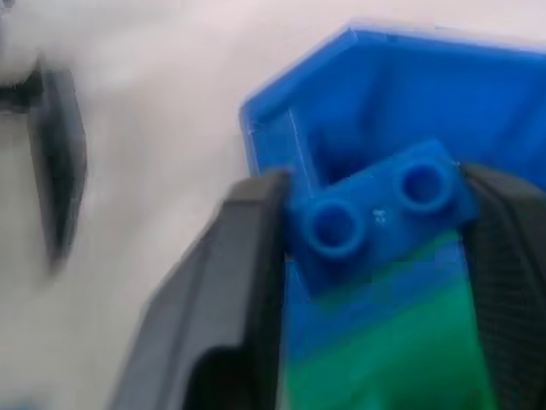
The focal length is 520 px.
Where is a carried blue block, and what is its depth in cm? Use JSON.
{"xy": [384, 212], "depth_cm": 8.8}
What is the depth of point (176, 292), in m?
0.065
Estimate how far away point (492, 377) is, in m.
0.077
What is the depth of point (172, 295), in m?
0.065
